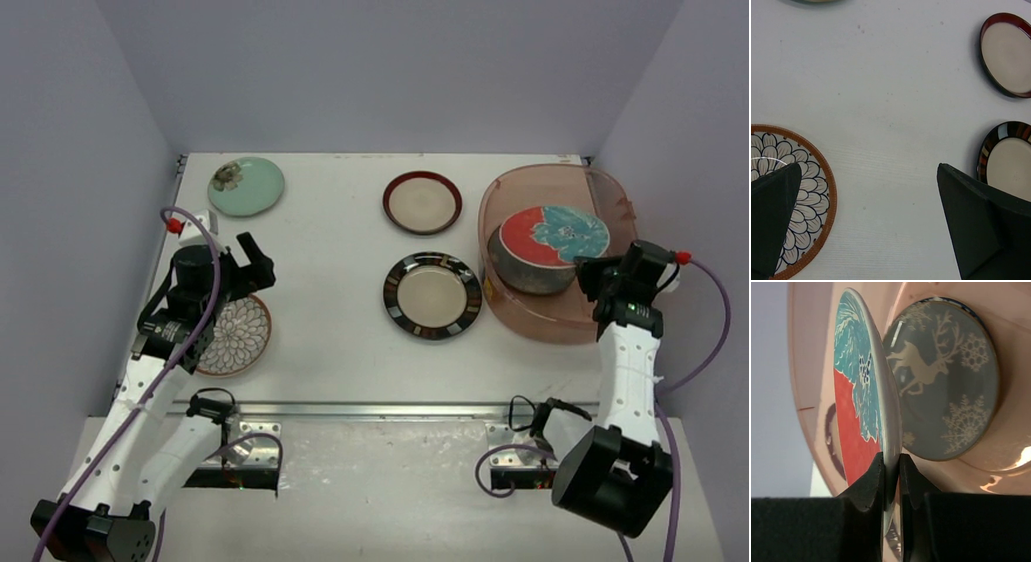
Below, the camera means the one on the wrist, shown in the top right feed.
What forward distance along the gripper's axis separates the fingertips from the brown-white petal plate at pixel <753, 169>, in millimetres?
About 80 millimetres.
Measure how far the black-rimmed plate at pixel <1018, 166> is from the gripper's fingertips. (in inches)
About 16.4 inches.
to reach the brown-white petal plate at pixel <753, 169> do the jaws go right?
No.
